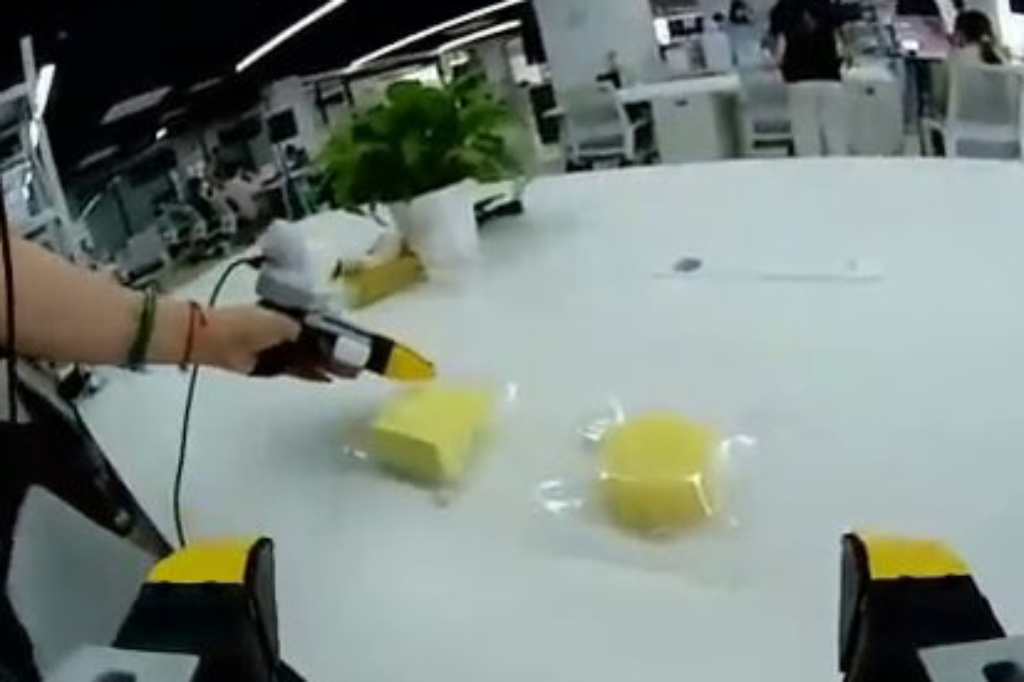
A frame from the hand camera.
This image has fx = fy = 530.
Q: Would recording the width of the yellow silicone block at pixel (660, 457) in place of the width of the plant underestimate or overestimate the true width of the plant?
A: Underestimate
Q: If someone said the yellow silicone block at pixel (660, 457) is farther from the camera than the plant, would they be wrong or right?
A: Wrong
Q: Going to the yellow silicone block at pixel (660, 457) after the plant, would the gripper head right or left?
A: Right
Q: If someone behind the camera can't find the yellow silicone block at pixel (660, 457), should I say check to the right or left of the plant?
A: Right
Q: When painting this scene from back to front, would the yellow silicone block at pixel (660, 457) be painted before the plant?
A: No
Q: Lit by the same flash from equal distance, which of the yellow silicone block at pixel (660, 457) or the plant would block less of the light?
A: The yellow silicone block
